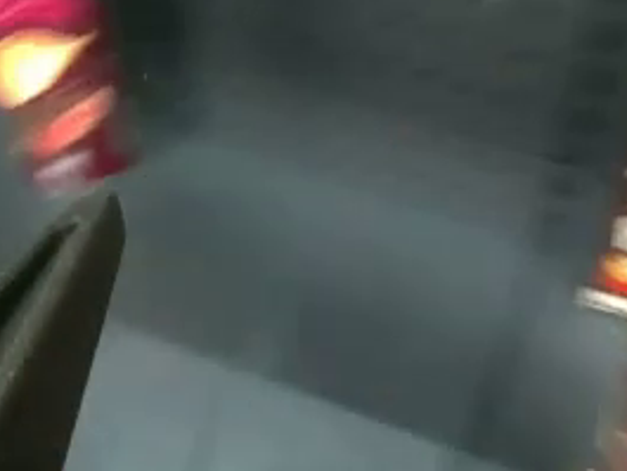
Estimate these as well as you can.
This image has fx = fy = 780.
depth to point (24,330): 91 millimeters.
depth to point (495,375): 369 millimeters.
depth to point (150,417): 376 millimeters.
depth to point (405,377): 369 millimeters.
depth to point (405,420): 365 millimeters.
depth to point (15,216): 472 millimeters.
